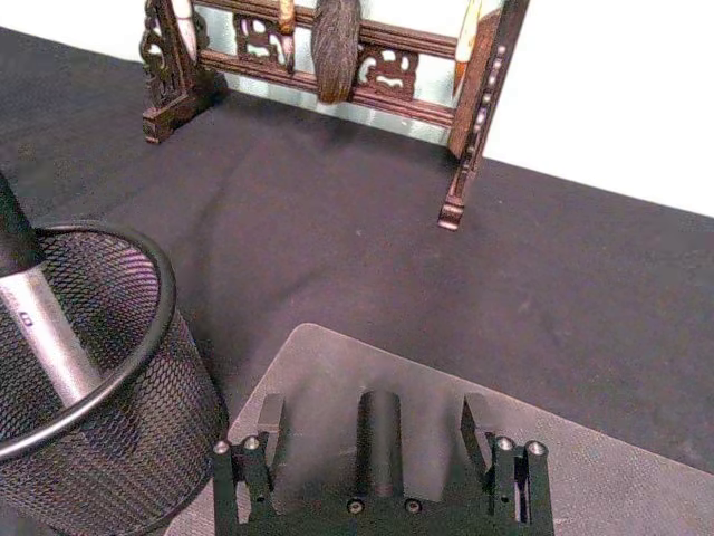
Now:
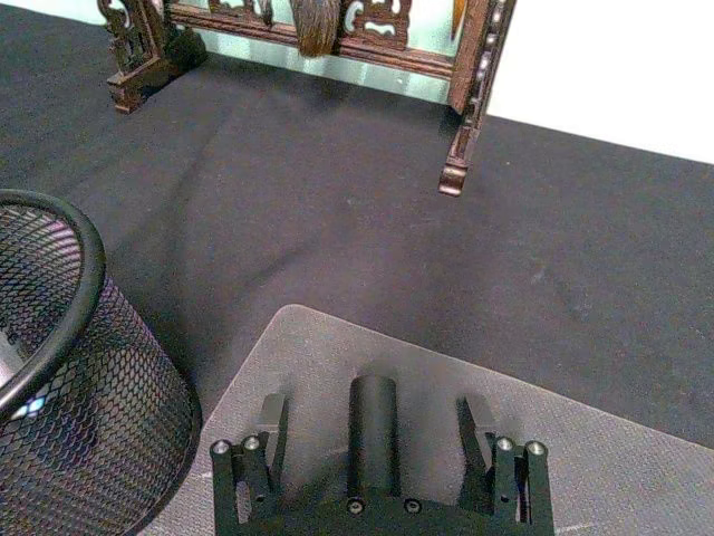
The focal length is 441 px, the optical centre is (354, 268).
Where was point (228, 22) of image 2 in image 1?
[253, 69]
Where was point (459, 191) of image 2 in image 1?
[456, 226]
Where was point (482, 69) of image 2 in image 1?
[479, 123]
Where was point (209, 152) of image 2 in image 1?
[231, 183]
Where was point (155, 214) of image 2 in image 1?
[183, 238]
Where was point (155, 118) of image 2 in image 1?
[182, 150]
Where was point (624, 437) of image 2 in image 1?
[595, 447]
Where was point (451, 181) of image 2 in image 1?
[449, 217]
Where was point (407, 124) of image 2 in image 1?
[411, 163]
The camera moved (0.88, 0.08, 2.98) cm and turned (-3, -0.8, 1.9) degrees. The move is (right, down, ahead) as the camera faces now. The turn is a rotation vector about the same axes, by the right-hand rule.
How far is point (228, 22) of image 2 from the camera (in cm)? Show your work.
In image 1: (253, 69)
Lens distortion: small
Corrected for the turn = (253, 69) rotated by (3, 0.8, -1.9) degrees = (250, 45)
Parallax in y = 45 - 22 = 23 px
Pixels from centre = 45 - 268 = -223 px
Depth = (focal length * move down - pixels from centre * move ahead) / parallax = (441 * 0.08 - (-223) * 2.98) / 23 = (35.28 - (-664.54)) / 23 = 699.82 / 23 = 30.4 cm
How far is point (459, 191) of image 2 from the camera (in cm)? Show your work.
In image 1: (456, 226)
Lens distortion: small
Corrected for the turn = (456, 226) rotated by (3, 0.8, -1.9) degrees = (461, 199)
Parallax in y = 199 - 191 = 8 px, too small to triangulate
Depth by eye ≈ 27.2 cm
